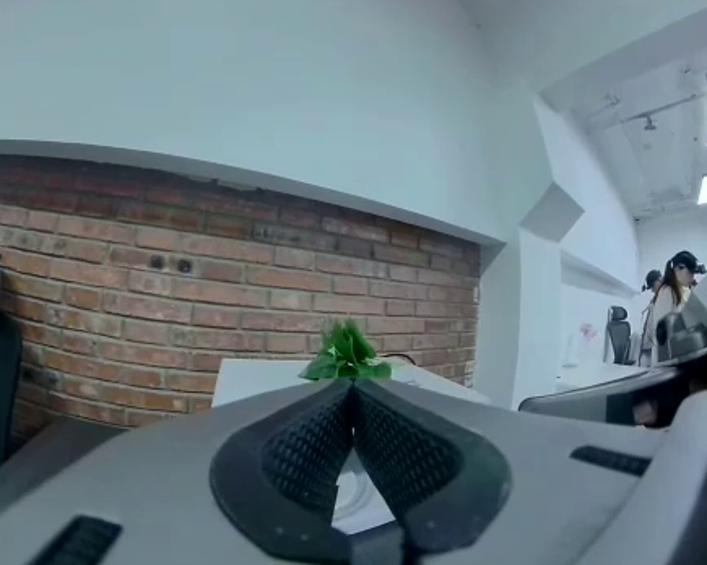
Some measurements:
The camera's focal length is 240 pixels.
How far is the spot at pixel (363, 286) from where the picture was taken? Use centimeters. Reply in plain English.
Looks like 73.3 centimeters.
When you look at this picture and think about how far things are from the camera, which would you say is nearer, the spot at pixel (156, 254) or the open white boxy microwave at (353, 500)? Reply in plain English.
I can't spot any open white boxy microwave.
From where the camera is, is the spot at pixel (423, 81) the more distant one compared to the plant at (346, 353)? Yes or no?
yes
